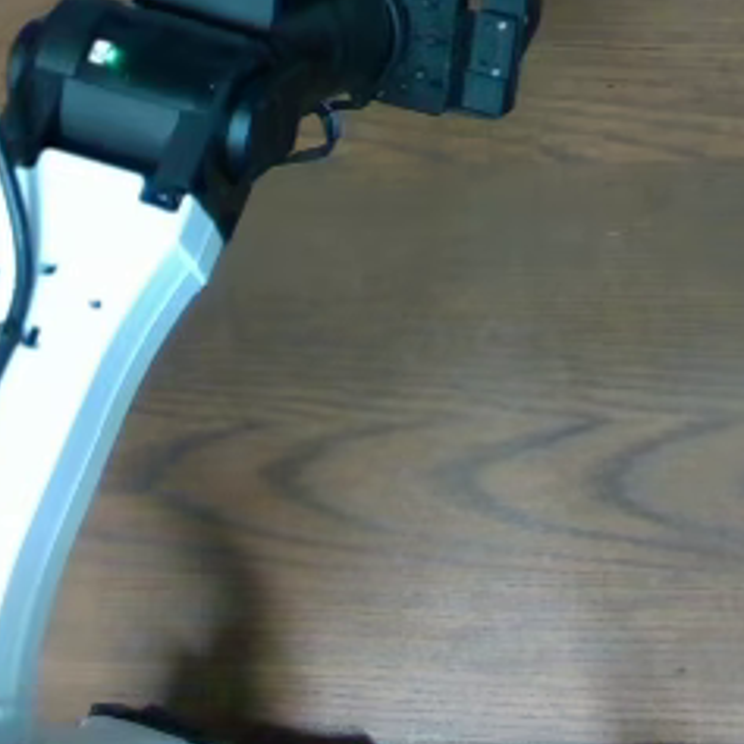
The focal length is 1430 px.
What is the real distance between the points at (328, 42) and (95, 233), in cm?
14.8
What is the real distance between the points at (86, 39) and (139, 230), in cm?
6.9
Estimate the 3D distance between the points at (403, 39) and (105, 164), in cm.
19.3
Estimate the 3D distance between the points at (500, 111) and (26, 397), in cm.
26.6
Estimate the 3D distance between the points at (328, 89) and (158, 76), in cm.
12.4
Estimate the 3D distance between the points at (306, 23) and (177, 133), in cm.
10.8
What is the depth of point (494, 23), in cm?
61.3
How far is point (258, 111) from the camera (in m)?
0.466
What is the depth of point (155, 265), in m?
0.443
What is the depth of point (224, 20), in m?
0.500
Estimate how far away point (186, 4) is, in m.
0.501
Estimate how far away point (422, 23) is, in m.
0.605
